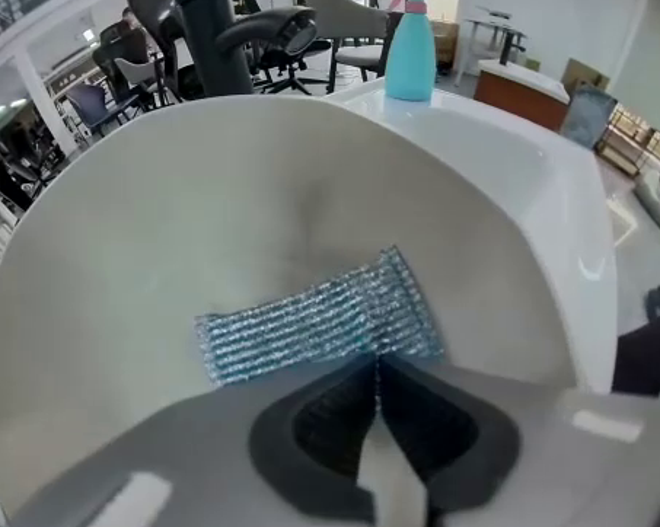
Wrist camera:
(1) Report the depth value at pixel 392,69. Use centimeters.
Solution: 26.1 cm
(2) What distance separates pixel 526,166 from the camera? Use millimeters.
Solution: 185 mm
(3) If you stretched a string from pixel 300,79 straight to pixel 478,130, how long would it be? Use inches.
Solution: 79.0 in
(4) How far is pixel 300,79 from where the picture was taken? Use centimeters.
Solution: 157.1 cm
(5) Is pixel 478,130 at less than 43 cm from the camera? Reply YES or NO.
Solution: YES
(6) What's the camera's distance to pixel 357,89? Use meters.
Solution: 0.307 m
